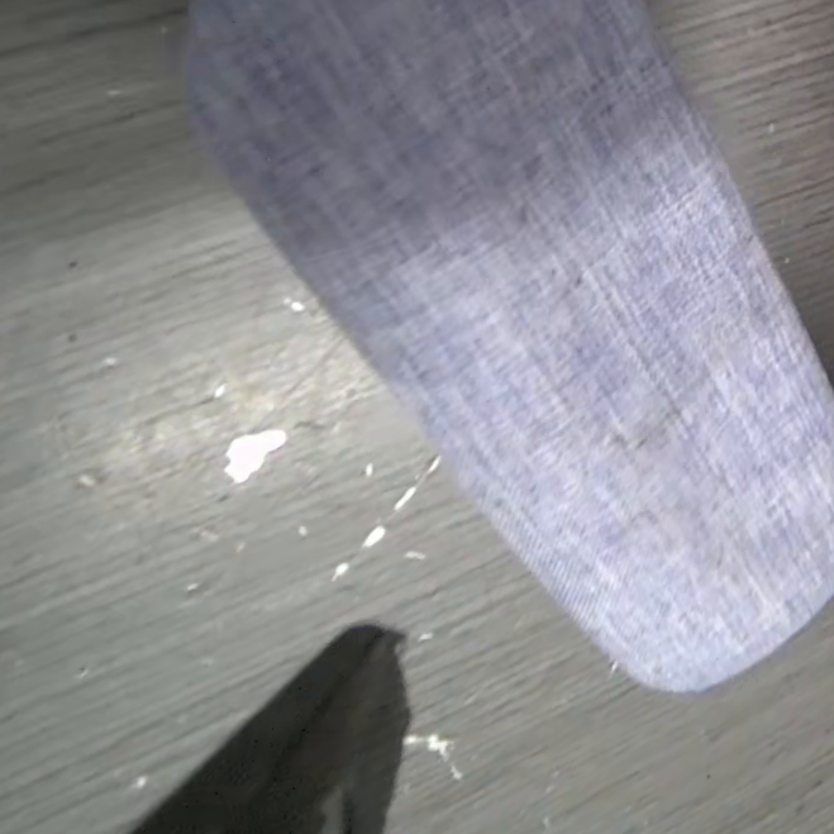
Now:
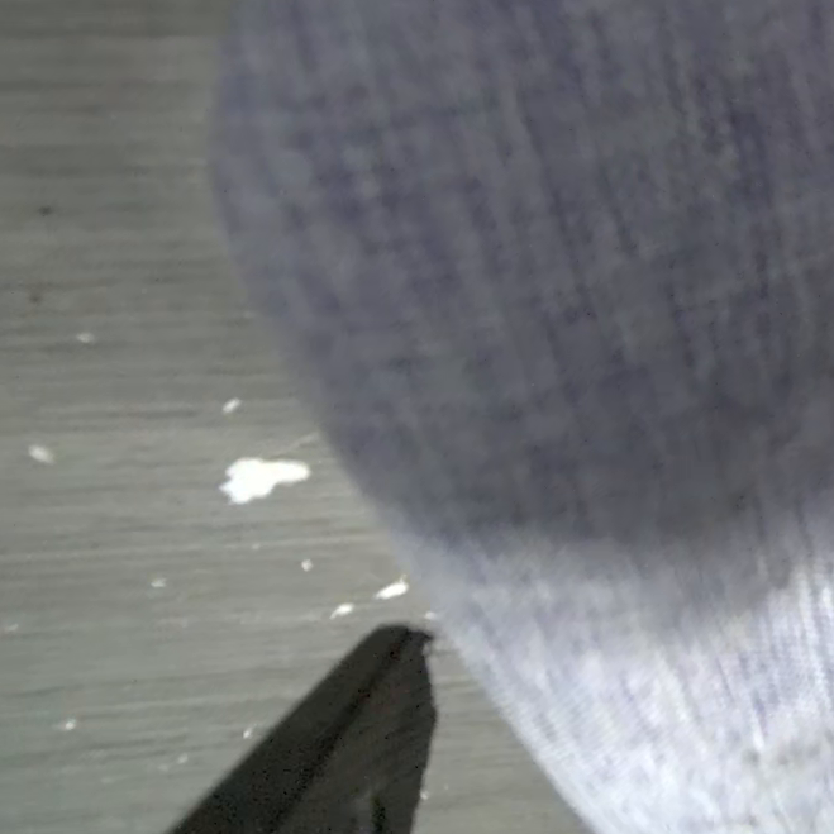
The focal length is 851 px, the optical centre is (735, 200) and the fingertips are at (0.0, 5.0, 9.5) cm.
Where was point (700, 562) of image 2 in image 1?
[517, 264]
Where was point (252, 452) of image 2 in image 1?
[243, 429]
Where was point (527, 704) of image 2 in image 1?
[459, 436]
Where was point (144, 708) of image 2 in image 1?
[200, 738]
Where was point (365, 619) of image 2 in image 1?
[358, 580]
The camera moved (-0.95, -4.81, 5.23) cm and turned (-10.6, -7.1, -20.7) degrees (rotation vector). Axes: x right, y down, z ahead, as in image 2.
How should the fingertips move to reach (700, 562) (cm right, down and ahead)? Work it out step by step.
Match in image 1: (517, 264)
Lens distortion: small
Corrected for the turn = (517, 264) rotated by (10.6, 7.1, 20.7) degrees = (642, 48)
Shift in y = 48 − 562 = -514 px
Pixels from centre = 48 − 200 = -152 px
Depth = (focal length × move down − pixels from centre × move ahead) ÷ shift = (851 × (-4.81) − (-152) × 5.23) ÷ (-514) = (-4093.31 − (-794.96)) ÷ (-514) = -3298.35 ÷ (-514) = 6.4 cm
Right of the camera = (x − centre x) × depth ÷ focal length = (700 − 735) × 6.4 ÷ 851 = -0.3 cm
Down from the camera = (y − centre y) × depth ÷ focal length = (562 − 200) × 6.4 ÷ 851 = 2.7 cm
From the fingertips = (right, down, depth) − fingertips = (-0.3, 2.7, 6.4) − (0.0, 5.0, 9.5) = (-0.3, -2.3, -3.1) cm
Between the fingers? no
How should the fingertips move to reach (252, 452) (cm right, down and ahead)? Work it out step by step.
Match in image 1: (243, 429)
Lens distortion: small
Corrected for the turn = (243, 429) rotated by (10.6, 7.1, 20.7) degrees = (361, 106)
Shift in y = 106 − 452 = -346 px
Pixels from centre = 106 − 200 = -94 px
Depth = (focal length × move down − pixels from centre × move ahead) ÷ shift = (851 × (-4.81) − (-94) × 5.23) ÷ (-346) = (-4093.31 − (-491.62)) ÷ (-346) = -3601.69 ÷ (-346) = 10.4 cm
Right of the camera ≈ -5.9 cm
Down from the camera ≈ 2.9 cm
From the fingertips = (right, down, depth) − fingertips = (-5.9, 2.9, 10.4) − (0.0, 5.0, 9.5) = (-5.9, -2.1, 0.9) cm
Between the fingers? no
